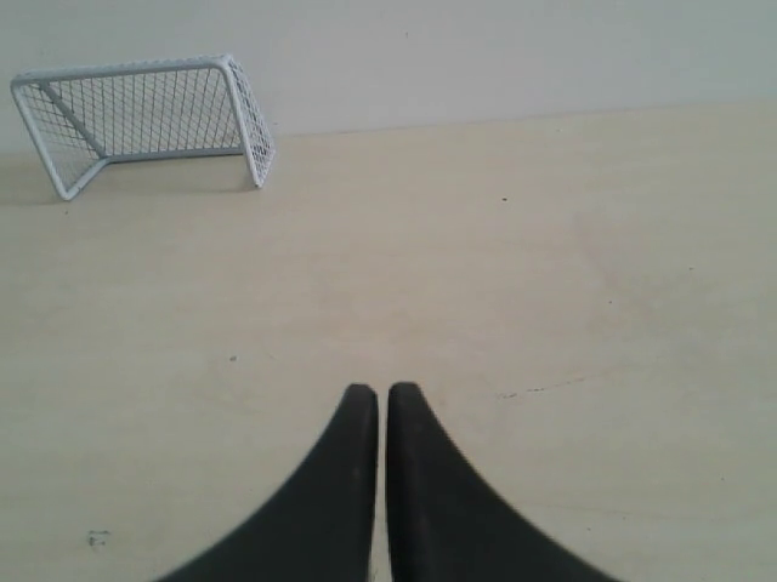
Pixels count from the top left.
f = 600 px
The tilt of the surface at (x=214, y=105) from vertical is 1 deg.
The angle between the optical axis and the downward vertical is 52 deg.
